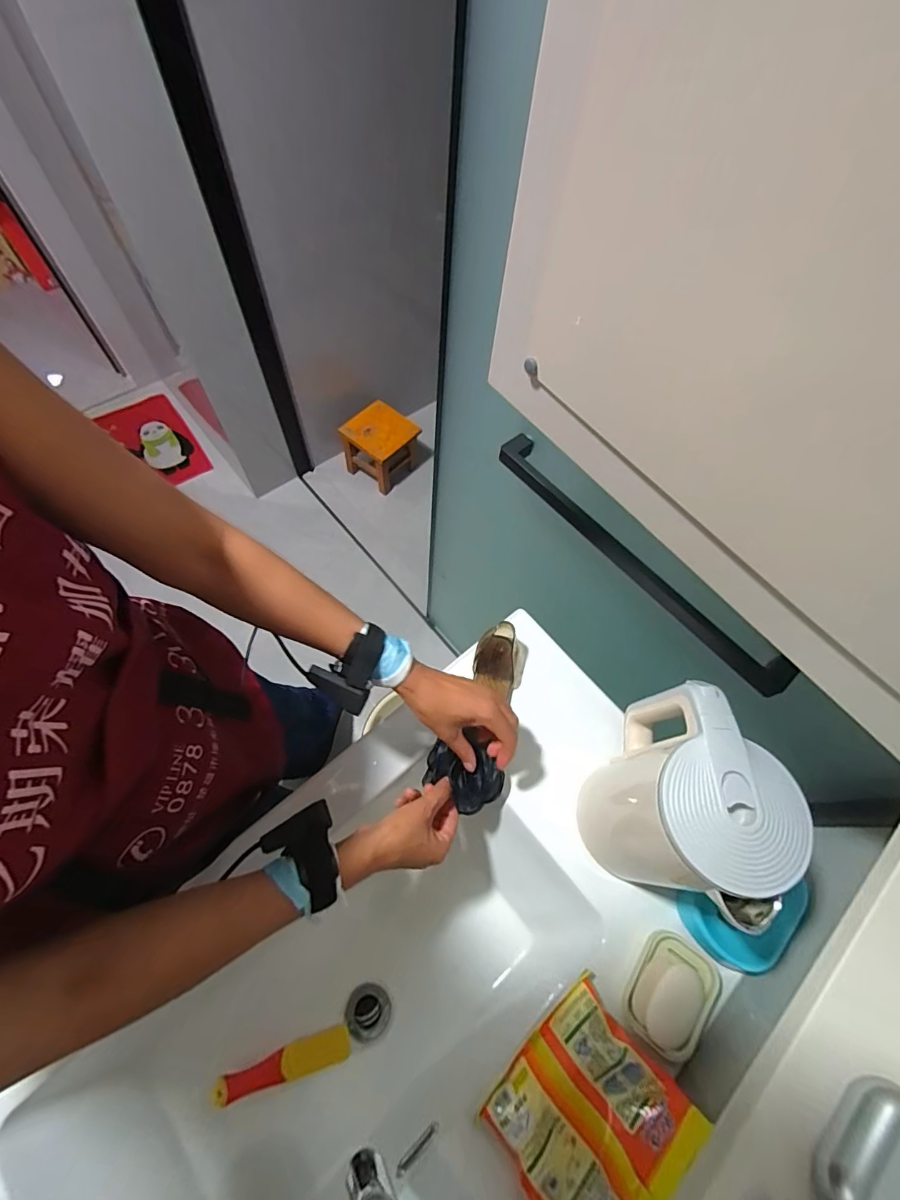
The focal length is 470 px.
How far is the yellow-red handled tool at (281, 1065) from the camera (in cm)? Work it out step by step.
Opposite edges: (211, 1092), (351, 1039)
Actual size parallel to the image plane ≈ 18.1 cm
Apparent size = sqrt((351 - 211)^2 + (1092 - 1039)^2) = 150 px
Distance = focal length * actual size / apparent size = 470 * 18.1 / 150 = 56.7 cm
